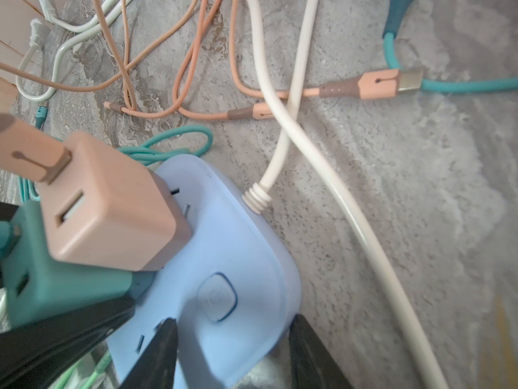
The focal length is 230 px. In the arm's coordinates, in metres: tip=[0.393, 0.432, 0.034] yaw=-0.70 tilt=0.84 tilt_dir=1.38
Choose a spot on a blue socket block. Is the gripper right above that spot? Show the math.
Blue socket block: at (49, 287)
Where the gripper would land: (225, 330)
Offset right in the picture ≈ -0.034 m
Offset up in the picture ≈ 0.019 m
Picture right, in the arm's axes = (cos(yaw), sin(yaw)) = (cos(-0.70), sin(-0.70)) = (0.765, -0.644)
Picture up, in the arm's axes = (-sin(yaw), cos(yaw)) = (0.644, 0.765)
Move = offset right × picture right + offset up × picture up = -0.034 × (0.765, -0.644) + 0.019 × (0.644, 0.765) = (-0.014, 0.036) m
Goal = tip + move = (0.393, 0.432) + (-0.014, 0.036) = (0.379, 0.468) m
Length of the move = √((-0.014)² + 0.036²) = 0.039 m
Lined up (within 0.02 m)? 0.039 ≥ 0.02, so no
